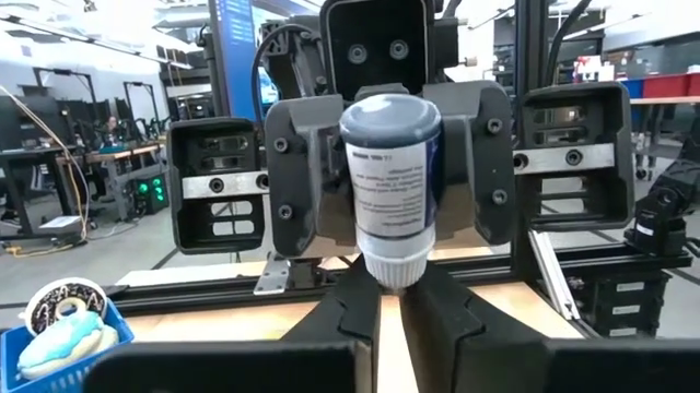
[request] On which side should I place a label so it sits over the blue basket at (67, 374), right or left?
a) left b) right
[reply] a) left
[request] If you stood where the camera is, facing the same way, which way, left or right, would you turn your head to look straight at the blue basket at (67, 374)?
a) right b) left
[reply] b) left
